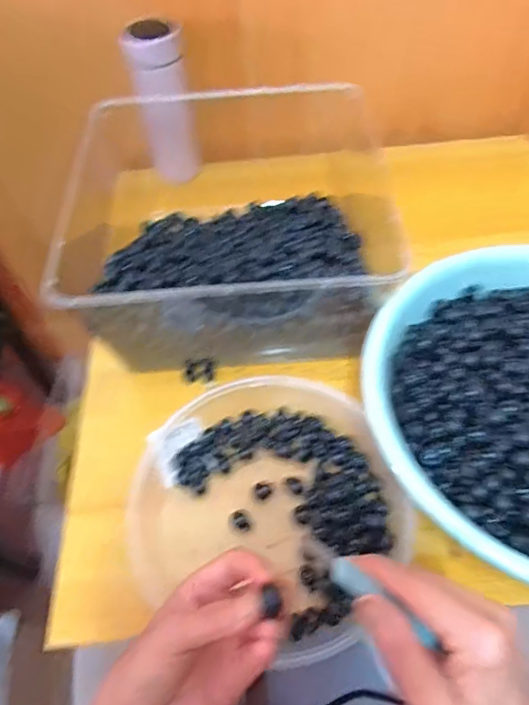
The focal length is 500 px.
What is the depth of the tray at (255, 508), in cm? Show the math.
Opposite edges: (274, 376), (274, 670)
Physical size ≈ 24.9 cm
Size in the image = 670 − 376 = 294 px
Depth = focal length × physical size / size in the image = 500 × 24.9 / 294 = 42.3 cm
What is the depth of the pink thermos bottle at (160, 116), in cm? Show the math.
Opposite edges: (147, 17), (172, 180)
Physical size ≈ 20.6 cm
Size in the image = √((172 − 147)² + (180 − 17)²) = 165 px
Depth = focal length × physical size / size in the image = 500 × 20.6 / 165 = 62.4 cm
